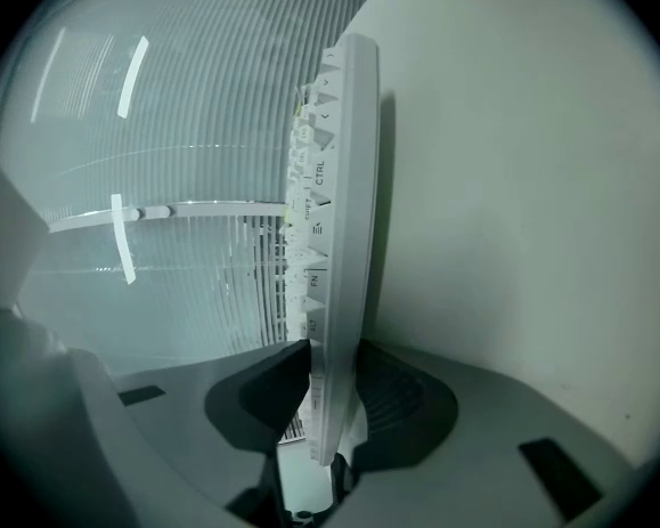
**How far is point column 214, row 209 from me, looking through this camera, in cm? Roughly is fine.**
38 cm

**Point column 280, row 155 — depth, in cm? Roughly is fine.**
38 cm

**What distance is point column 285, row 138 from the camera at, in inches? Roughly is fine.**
14 in

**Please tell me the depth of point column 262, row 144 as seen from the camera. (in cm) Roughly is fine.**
36 cm

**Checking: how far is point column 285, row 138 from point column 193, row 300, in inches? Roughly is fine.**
21 in

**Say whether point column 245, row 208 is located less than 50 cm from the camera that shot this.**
yep

